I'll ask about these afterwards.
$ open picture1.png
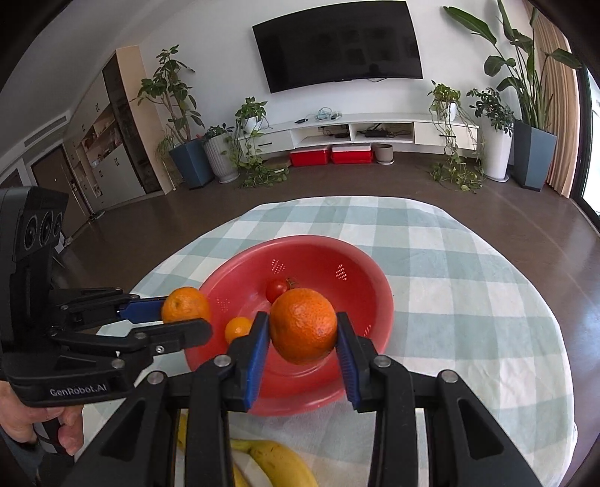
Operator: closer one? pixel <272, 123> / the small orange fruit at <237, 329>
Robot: small orange fruit at <237, 329>
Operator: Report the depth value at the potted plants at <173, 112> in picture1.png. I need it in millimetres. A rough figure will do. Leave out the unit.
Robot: 1849
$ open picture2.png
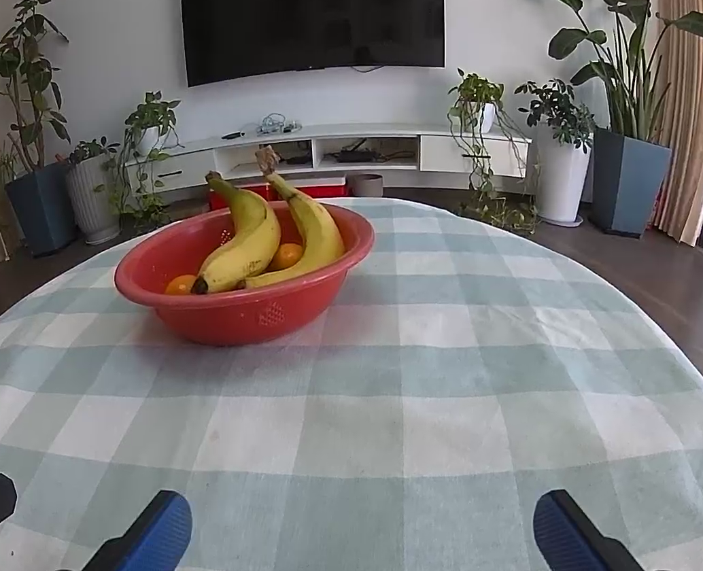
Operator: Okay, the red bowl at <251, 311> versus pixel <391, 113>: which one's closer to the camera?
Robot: red bowl at <251, 311>
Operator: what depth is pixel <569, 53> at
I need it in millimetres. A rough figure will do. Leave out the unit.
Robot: 1390
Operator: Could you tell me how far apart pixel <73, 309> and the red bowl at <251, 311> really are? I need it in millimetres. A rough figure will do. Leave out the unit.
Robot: 239
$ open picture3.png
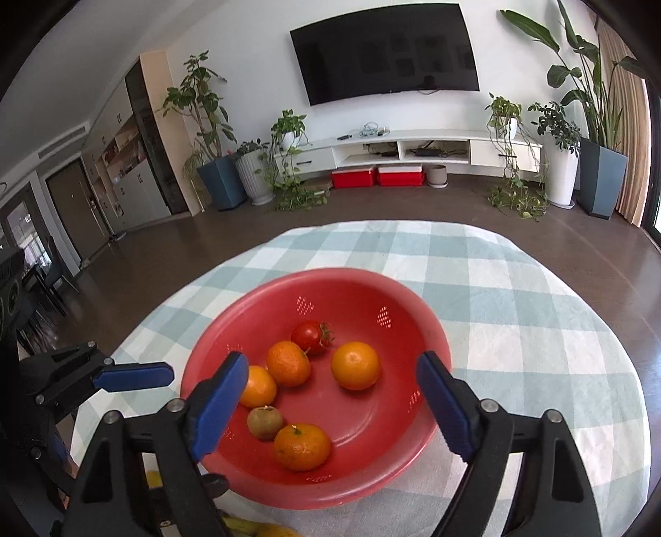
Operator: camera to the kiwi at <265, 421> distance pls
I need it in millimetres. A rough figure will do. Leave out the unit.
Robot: 161
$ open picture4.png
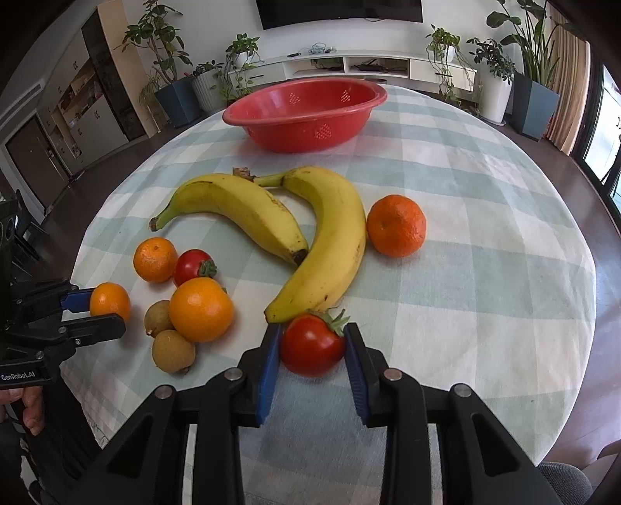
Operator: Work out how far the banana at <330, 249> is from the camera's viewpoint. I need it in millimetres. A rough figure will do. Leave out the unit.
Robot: 128
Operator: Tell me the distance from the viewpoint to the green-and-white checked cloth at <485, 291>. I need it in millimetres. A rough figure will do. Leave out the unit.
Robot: 123
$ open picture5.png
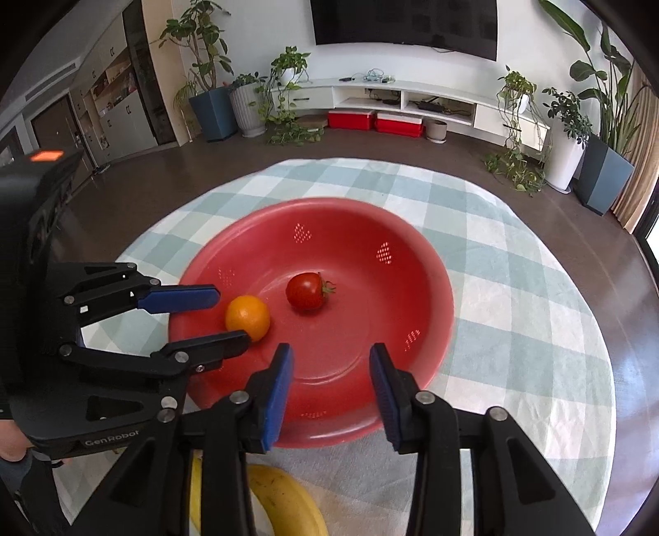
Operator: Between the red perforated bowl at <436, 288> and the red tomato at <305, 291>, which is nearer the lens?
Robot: red perforated bowl
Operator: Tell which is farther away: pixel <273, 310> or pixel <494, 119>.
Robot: pixel <494, 119>
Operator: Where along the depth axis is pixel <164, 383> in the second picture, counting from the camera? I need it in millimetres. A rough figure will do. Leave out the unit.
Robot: 242
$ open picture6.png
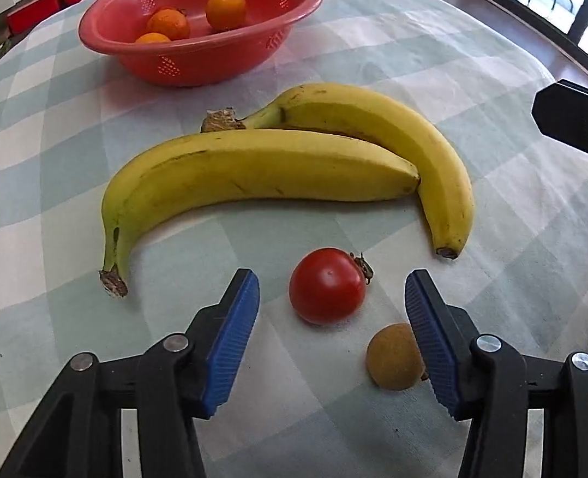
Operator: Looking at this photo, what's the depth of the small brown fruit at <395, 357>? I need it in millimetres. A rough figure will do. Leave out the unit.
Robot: 123
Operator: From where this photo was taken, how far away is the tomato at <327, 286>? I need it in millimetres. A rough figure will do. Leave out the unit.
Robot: 132
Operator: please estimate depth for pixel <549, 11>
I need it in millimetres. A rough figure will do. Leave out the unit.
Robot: 1337
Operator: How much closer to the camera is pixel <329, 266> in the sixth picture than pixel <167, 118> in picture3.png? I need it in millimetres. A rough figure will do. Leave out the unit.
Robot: 1799
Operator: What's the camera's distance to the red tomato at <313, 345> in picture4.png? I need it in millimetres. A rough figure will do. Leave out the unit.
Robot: 102
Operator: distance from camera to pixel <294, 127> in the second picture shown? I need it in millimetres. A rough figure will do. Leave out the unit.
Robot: 2098
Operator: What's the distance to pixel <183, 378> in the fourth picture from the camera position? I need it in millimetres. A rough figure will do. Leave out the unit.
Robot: 122
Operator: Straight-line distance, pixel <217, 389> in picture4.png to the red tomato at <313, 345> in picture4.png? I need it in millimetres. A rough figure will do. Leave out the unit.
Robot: 47
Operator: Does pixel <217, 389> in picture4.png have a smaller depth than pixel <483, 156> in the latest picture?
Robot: yes
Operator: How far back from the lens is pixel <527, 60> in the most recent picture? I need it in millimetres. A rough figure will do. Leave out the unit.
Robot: 268
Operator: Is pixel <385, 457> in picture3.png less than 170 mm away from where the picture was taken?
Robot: yes
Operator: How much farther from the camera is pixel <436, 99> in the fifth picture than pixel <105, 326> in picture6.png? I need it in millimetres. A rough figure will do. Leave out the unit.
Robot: 1205
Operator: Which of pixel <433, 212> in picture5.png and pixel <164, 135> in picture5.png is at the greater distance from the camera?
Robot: pixel <164, 135> in picture5.png
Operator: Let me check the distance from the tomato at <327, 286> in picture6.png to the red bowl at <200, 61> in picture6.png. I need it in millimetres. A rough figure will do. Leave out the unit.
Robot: 156
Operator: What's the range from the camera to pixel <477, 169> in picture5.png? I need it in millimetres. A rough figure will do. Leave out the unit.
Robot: 1273
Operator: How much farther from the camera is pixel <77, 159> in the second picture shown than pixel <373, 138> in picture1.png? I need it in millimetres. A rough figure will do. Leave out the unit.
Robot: 279
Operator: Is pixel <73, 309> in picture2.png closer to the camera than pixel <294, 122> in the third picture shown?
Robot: yes
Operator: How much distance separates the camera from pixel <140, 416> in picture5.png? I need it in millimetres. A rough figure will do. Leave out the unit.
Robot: 63
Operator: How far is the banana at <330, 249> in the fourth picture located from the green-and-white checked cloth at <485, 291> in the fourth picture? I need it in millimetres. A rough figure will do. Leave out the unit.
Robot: 105
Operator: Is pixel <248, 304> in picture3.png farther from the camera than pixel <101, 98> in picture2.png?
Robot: no
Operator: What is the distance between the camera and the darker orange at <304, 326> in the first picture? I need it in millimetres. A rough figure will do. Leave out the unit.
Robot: 96
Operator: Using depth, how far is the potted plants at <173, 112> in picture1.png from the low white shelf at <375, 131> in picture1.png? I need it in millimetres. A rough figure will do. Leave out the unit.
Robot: 2106
